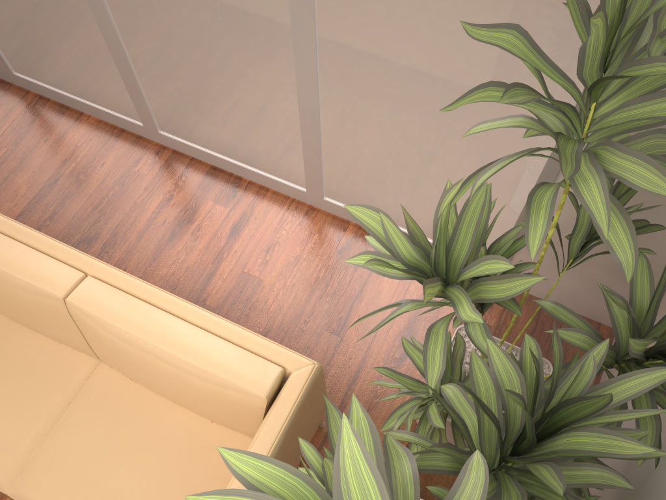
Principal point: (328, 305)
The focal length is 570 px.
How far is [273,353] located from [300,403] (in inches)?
7.6

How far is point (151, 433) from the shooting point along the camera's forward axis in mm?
2194

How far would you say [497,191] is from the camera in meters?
2.32

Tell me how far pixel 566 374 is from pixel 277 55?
1645mm

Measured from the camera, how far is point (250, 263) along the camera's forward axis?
2963 mm

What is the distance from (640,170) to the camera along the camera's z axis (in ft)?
3.59

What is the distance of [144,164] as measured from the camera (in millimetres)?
3239

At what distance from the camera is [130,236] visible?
3046 mm

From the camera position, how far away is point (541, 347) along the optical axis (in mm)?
2745

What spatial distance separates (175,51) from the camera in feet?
8.24

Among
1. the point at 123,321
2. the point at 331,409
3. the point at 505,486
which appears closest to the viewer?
the point at 331,409

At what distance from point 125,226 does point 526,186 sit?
6.69 feet

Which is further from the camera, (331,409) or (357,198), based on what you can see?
(357,198)

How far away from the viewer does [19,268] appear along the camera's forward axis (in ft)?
6.64

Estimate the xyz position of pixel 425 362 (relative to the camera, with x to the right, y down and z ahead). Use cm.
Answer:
(24, 14, 144)

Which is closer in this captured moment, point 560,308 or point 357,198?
point 560,308

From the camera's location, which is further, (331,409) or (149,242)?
(149,242)

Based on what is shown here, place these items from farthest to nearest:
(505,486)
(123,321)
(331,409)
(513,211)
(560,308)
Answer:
1. (513,211)
2. (123,321)
3. (560,308)
4. (505,486)
5. (331,409)

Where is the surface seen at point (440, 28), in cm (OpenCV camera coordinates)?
(35, -87, 180)

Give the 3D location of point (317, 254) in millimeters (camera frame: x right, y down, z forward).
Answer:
(-57, -264, 2978)

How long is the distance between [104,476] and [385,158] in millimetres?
1695

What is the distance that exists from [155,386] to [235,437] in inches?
14.1

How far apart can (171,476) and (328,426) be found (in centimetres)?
139
